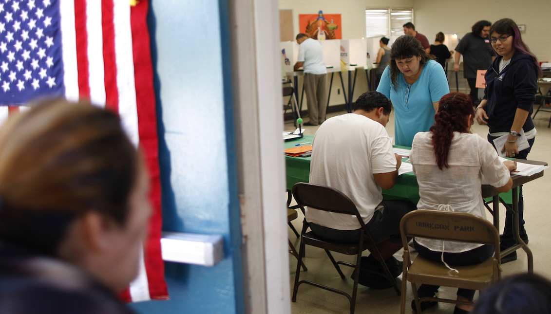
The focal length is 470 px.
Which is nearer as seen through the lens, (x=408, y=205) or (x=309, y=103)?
(x=408, y=205)

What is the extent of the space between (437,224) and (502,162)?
0.59 m

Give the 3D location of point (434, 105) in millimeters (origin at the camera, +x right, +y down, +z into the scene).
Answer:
(994, -323, 2967)

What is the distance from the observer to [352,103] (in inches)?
400

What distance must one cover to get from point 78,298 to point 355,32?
34.7 ft

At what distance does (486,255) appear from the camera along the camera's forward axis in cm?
221

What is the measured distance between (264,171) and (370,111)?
58.1 inches

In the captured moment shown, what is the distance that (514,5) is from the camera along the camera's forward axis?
10.3 m

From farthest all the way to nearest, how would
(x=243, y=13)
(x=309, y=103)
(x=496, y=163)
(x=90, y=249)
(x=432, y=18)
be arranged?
1. (x=432, y=18)
2. (x=309, y=103)
3. (x=496, y=163)
4. (x=243, y=13)
5. (x=90, y=249)

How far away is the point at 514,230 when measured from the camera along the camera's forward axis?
2713 millimetres

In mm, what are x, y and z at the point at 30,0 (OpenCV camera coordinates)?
(-792, -508, 1535)

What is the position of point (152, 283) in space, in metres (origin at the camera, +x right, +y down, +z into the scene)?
(-0.38, 0.39, 1.47)

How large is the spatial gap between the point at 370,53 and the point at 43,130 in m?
9.79

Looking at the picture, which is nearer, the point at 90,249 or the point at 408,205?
the point at 90,249

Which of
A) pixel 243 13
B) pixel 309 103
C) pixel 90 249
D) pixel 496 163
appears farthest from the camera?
pixel 309 103

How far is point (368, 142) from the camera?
2.45 meters

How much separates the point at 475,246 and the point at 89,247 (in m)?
2.00

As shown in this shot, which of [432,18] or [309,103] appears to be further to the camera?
[432,18]

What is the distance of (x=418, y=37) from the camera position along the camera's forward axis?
29.2 ft

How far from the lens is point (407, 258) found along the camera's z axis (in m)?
2.19

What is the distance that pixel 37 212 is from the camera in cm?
52

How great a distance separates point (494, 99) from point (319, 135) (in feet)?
4.24

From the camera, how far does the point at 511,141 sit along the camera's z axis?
9.69 feet
